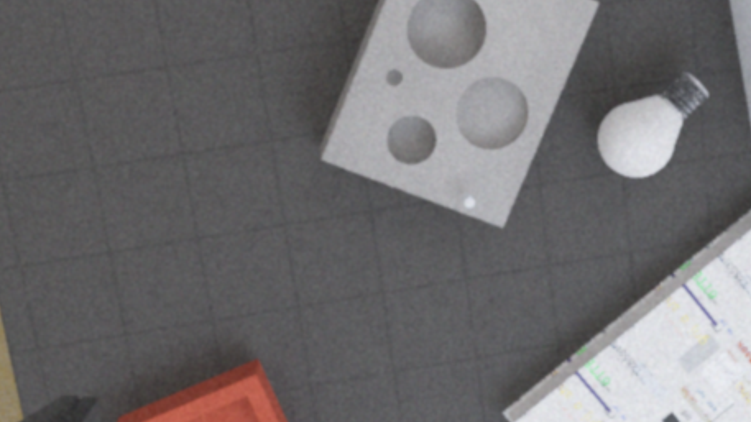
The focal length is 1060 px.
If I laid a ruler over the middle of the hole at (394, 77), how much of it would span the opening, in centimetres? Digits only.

0.7

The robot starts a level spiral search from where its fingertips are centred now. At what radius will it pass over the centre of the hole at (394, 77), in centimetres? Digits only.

1.8

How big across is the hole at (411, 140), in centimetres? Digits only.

2.2

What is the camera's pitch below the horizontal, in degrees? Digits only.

74

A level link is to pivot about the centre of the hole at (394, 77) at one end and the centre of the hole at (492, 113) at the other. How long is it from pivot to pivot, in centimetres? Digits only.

4.7

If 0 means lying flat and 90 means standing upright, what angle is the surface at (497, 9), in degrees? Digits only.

0

